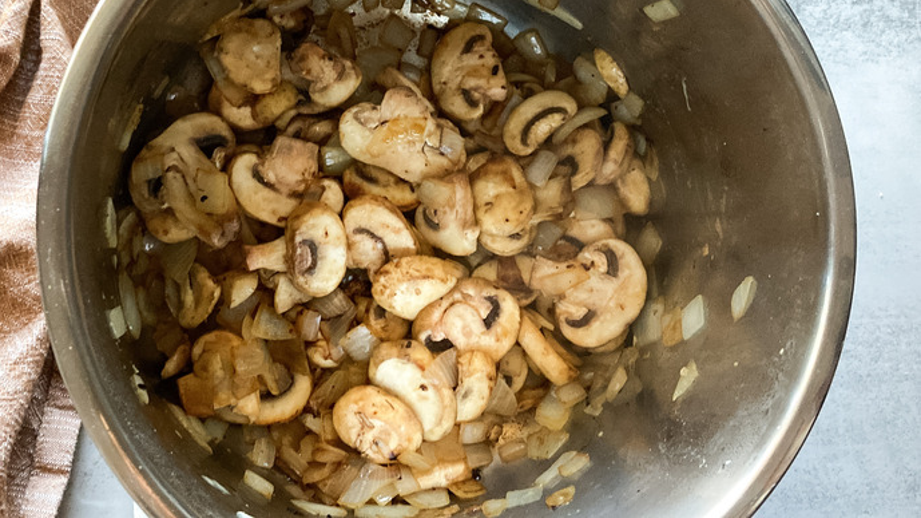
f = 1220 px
For the white mushroom slice at <186, 182>, is its width over 80 mm?
(a) No
(b) Yes
Answer: a
What's the camera depth reading for the white mushroom slice at <186, 182>?
(a) 96 mm
(b) 50 mm
(c) 185 mm
(d) 355 mm
Answer: d
How long is the mushroom cap at <401, 137> in actual size?
(a) 39 mm
(b) 65 mm
Answer: a
